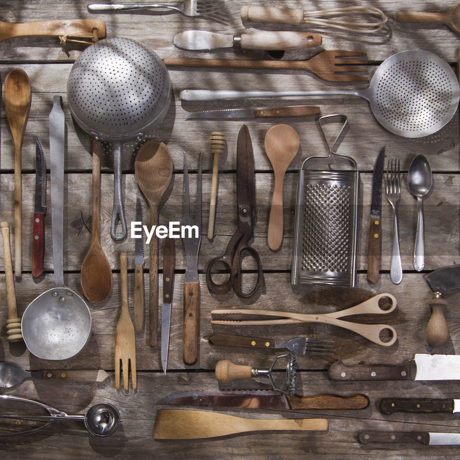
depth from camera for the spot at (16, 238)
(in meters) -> 0.911 meters
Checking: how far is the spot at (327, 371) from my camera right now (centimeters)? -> 93.0 centimeters
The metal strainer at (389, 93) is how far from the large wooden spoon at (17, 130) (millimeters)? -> 571 millimeters
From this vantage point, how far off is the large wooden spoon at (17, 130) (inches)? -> 36.2 inches
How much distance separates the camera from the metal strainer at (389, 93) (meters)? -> 0.930 meters
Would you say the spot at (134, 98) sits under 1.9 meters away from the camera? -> yes
